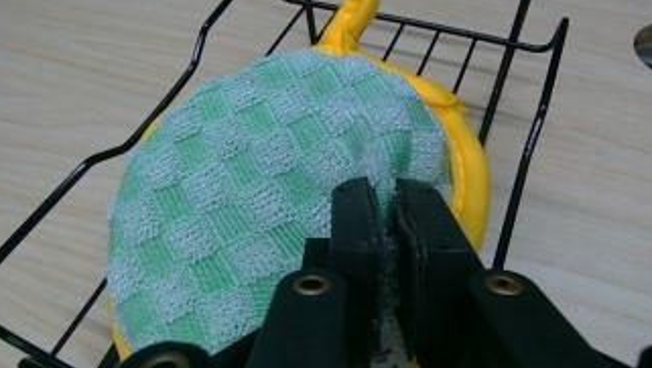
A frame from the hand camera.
less depth (the surface at (157,218) vs the surface at (82,236)) = surface at (157,218)
distance from camera to the surface at (486,55) (metres) = 0.244
distance camera to the surface at (344,173) (metres) = 0.114
